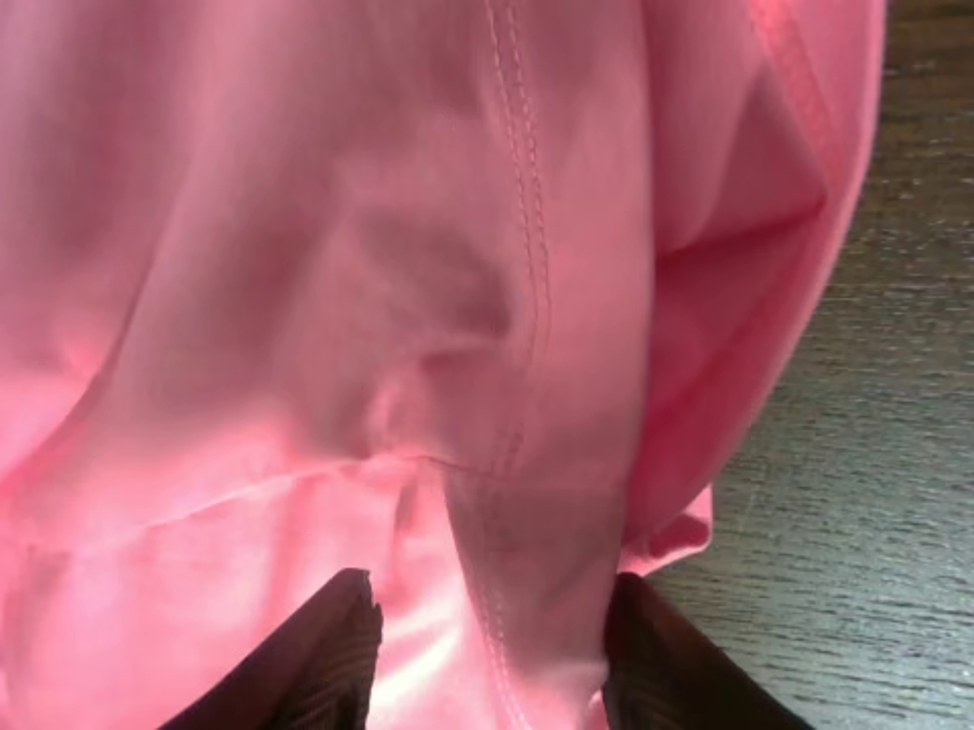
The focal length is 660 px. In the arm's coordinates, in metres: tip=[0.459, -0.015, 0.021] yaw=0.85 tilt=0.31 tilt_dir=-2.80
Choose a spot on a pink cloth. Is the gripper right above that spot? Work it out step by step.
Pink cloth: pixel (335, 274)
Going straight down, the gripper lands at: (522, 523)
Error right in the image ≈ -0.033 m
Error up in the image ≈ 0.043 m
Image right, in the arm's axes = (cos(yaw), sin(yaw)) = (cos(0.85), sin(0.85)) = (0.660, 0.751)
Image up, in the arm's axes = (-sin(yaw), cos(yaw)) = (-0.751, 0.660)
Move = error right × image right + error up × image up = -0.033 × (0.660, 0.751) + 0.043 × (-0.751, 0.660) = (-0.054, 0.004) m
Goal = tip + move = (0.459, -0.015) + (-0.054, 0.004) = (0.405, -0.011) m
Distance to move = √((-0.054)² + 0.004²) = 0.054 m
Lined up (within 0.02 m)? 0.054 ≥ 0.02, so no
